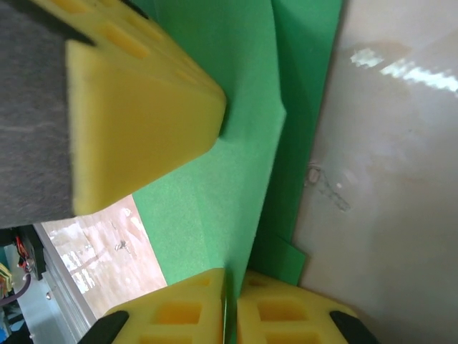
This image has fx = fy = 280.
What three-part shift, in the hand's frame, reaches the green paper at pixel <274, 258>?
Estimate: 1.2 centimetres right, 1.6 centimetres up and 0.7 centimetres back.
